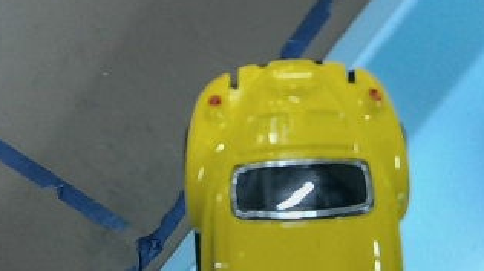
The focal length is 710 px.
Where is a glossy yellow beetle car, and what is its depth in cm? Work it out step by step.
Position in the image: (296, 152)
Opposite edges: (200, 252), (401, 250)
Apparent size = √((401 - 200)² + (252 - 250)²) = 201 px
Real size ≈ 4.0 cm
Depth = focal length × real size / apparent size = 710 × 4.0 / 201 = 14.1 cm
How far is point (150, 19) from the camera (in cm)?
36.0
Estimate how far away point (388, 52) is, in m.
0.360
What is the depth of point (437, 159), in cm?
37.0
